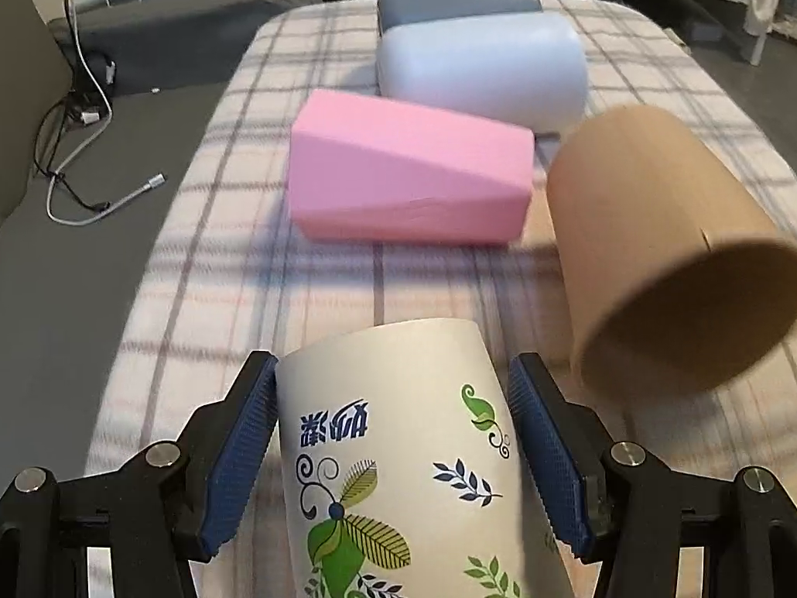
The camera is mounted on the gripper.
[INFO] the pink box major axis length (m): 0.094
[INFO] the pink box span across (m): 0.057
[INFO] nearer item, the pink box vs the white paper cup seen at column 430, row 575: white paper cup
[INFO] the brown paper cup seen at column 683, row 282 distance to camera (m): 0.165
